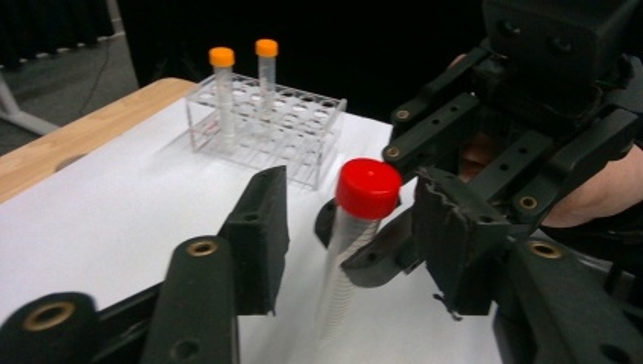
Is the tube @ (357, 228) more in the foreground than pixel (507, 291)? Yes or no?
No
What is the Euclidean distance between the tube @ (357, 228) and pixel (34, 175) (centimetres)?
40.1
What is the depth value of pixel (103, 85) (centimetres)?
173.8
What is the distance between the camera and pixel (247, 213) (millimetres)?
79
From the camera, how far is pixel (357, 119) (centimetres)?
48.6
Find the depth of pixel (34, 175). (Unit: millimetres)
352
